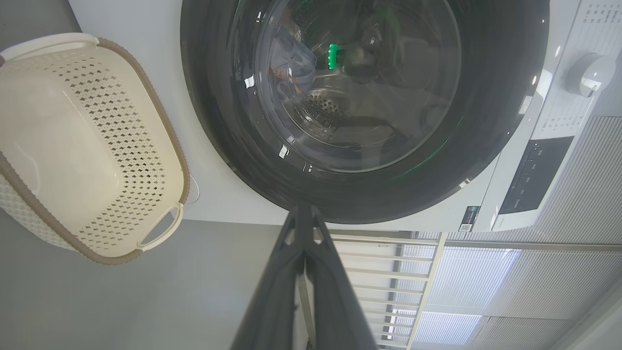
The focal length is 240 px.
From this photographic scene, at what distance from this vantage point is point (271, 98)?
39.1 centimetres

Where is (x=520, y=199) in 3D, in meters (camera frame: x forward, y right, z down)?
(0.398, 0.361, 0.050)

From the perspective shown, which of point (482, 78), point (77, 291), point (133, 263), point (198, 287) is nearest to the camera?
point (482, 78)

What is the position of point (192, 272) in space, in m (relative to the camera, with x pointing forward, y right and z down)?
(0.645, -0.328, 0.281)

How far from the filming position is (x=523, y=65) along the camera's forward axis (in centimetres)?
25.6

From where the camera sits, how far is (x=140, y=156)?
0.442m

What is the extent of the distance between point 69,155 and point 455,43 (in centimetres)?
60.7

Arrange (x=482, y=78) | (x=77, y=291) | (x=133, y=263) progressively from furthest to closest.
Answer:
(x=133, y=263) > (x=77, y=291) > (x=482, y=78)

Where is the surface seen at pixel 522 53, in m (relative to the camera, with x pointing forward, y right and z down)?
(0.251, 0.234, -0.130)

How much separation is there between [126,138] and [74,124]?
0.077m

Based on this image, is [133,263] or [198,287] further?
[198,287]

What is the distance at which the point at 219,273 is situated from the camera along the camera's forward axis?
77.6cm

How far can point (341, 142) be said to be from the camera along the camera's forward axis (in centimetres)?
41.1

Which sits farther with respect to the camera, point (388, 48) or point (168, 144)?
point (168, 144)

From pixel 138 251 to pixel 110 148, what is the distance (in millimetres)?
218

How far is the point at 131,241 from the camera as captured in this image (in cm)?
36.8

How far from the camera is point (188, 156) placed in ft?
1.507

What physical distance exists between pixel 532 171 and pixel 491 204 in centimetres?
8.2

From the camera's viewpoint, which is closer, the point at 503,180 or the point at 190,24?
the point at 190,24

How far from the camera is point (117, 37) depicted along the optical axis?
0.356 m

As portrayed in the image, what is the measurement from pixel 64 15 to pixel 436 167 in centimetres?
63.7

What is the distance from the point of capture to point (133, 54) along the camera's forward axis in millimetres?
366

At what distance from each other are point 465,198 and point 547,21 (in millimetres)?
275
